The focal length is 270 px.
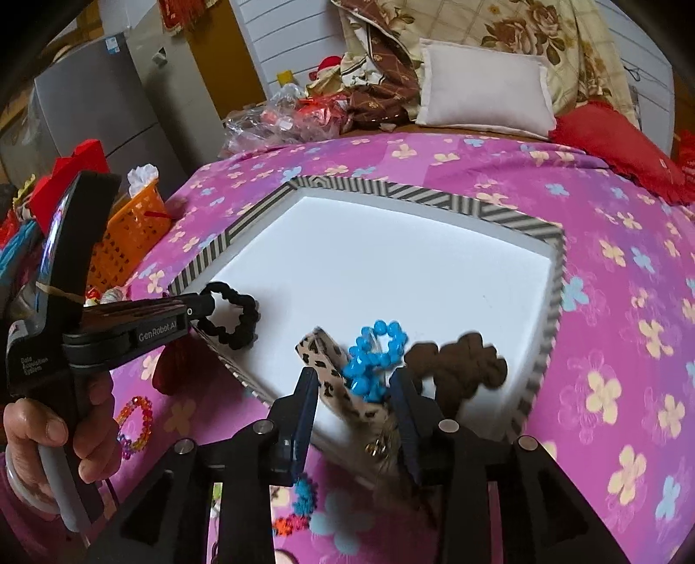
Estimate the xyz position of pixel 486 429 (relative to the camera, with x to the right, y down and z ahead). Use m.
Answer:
(0.079, 0.070, 0.130)

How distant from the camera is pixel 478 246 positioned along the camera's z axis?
0.725 feet

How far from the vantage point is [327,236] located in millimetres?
281

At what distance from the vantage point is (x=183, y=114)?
1.023m

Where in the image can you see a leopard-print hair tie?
(329,364)

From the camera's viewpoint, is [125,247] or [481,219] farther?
[125,247]

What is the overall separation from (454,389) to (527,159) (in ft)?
1.216

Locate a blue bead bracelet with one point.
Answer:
(373, 355)

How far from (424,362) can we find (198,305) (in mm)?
173

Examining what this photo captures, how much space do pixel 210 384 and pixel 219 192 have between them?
47.6 cm

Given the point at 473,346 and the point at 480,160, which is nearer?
the point at 473,346

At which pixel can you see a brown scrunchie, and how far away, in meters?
(460,364), 0.136 meters

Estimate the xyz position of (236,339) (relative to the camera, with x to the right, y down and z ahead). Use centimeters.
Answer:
(-9.4, 2.6, 20.7)

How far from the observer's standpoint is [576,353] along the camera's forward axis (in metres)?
0.140

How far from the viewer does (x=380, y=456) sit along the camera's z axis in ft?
0.415

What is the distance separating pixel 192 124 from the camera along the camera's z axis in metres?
1.073

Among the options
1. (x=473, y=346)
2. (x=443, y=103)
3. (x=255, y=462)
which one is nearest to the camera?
(x=255, y=462)

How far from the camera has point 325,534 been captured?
115mm

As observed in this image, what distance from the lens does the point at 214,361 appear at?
21.5 centimetres
